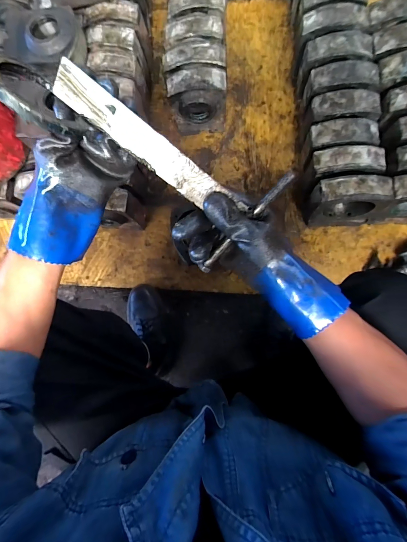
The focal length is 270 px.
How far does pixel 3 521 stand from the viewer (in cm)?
21.2

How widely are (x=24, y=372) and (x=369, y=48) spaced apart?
1024mm

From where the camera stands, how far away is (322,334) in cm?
32.4

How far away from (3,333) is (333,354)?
1.234 ft

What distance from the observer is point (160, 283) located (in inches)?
34.00

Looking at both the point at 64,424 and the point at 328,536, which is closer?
the point at 328,536

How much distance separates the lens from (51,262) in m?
0.34

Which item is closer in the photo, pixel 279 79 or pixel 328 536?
pixel 328 536

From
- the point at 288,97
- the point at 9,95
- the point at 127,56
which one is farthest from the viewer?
the point at 288,97

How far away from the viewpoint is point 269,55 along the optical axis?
3.046 ft

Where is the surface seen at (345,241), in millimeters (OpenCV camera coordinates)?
(434, -92, 840)

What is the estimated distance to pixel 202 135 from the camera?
0.90m

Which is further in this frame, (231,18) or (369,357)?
(231,18)

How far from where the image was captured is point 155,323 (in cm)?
78.1

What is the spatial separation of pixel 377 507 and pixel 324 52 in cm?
92.3

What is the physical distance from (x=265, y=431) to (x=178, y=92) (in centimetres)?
80.5

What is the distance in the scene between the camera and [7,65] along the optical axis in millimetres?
245

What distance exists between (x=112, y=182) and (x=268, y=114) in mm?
769

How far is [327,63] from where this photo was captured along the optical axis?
2.330 ft

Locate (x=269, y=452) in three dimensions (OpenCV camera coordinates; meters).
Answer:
(0.083, 0.225, 0.341)

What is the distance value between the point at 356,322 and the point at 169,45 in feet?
2.82

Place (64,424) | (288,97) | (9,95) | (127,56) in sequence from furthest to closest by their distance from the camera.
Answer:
1. (288,97)
2. (127,56)
3. (64,424)
4. (9,95)

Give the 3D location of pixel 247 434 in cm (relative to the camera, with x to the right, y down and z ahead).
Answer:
(5.7, 21.1, 35.4)
